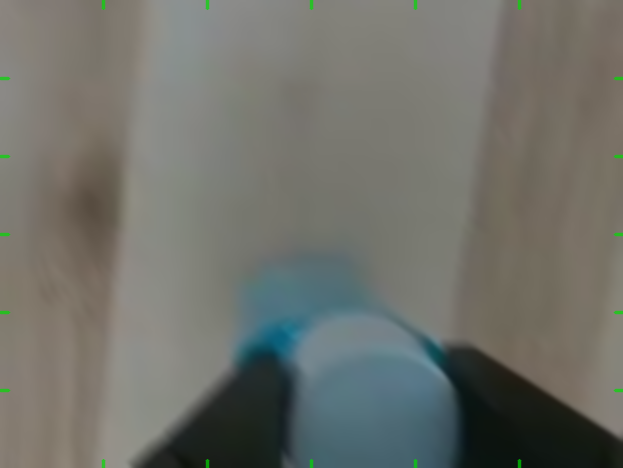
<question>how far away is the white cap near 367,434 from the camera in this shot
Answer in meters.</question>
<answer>0.092 metres.</answer>
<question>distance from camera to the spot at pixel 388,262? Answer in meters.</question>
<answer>0.193 metres.</answer>
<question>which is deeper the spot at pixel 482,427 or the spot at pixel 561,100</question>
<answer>The spot at pixel 561,100.</answer>
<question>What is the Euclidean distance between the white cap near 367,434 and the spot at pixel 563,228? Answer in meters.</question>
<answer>0.130 metres.</answer>
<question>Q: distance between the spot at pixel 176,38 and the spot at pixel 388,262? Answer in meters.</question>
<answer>0.076 metres.</answer>
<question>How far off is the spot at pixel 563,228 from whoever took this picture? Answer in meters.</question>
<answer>0.204 metres.</answer>
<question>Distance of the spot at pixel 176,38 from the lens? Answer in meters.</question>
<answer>0.173 metres.</answer>
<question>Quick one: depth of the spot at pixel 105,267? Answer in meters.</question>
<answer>0.176 metres.</answer>
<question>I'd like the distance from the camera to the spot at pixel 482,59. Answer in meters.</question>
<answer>0.192 metres.</answer>
